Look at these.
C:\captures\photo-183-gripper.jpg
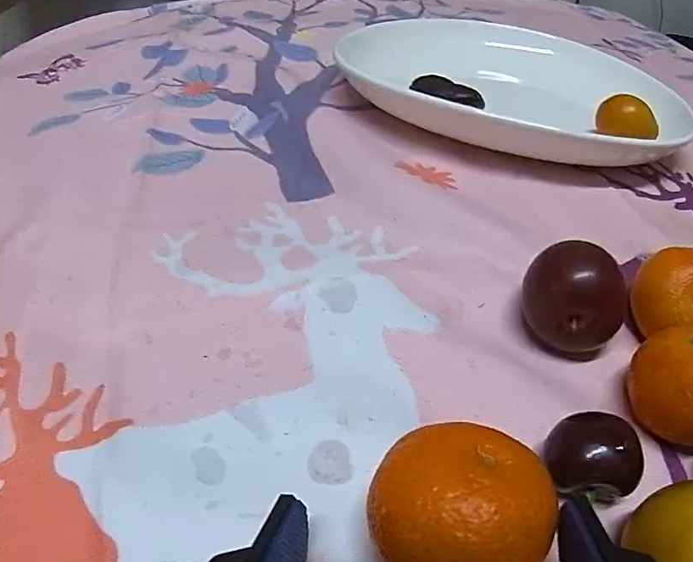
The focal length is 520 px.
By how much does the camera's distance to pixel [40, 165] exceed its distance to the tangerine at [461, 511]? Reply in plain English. Estimated 0.184 meters.
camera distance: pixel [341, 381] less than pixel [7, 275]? yes
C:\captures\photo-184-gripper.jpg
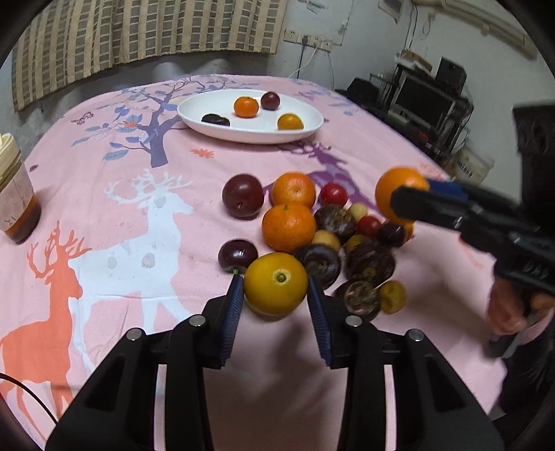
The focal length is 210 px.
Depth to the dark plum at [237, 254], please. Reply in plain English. Roughly 0.147 meters from the viewpoint.
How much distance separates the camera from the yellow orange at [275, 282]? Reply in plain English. Close to 0.104 meters.
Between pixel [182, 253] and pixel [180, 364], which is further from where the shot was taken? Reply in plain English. Looks like pixel [182, 253].
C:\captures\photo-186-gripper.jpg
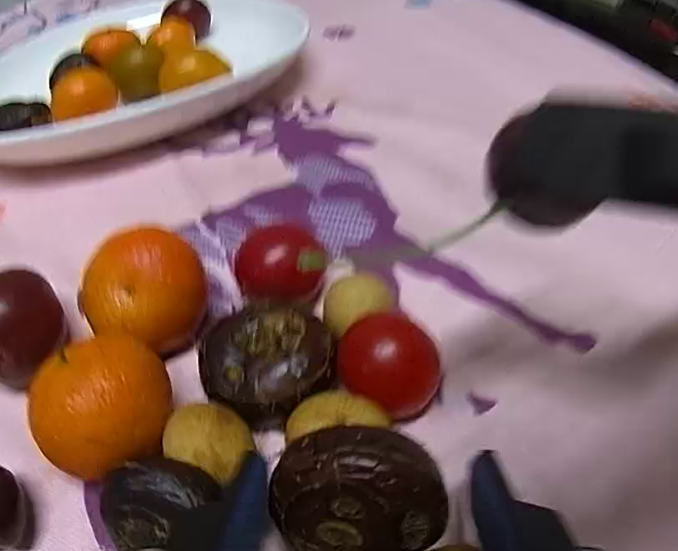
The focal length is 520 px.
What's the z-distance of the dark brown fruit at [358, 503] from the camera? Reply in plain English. Looks like 0.100 meters.
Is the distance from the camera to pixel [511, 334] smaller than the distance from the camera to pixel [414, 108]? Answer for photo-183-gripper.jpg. yes
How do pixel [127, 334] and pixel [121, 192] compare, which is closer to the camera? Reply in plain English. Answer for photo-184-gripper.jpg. Looks like pixel [127, 334].
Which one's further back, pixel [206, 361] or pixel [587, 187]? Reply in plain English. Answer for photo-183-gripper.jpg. Pixel [587, 187], by depth.
